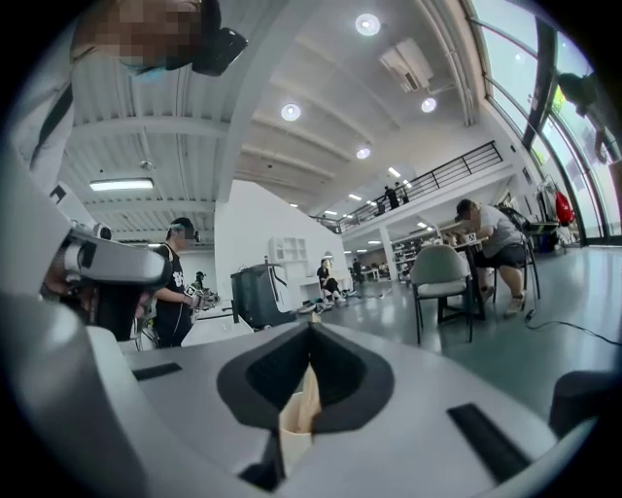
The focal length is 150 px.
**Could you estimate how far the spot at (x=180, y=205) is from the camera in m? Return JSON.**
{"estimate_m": 2.36}

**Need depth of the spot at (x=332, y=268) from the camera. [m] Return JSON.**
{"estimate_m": 4.49}

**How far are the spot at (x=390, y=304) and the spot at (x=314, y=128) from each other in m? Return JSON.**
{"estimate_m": 6.56}

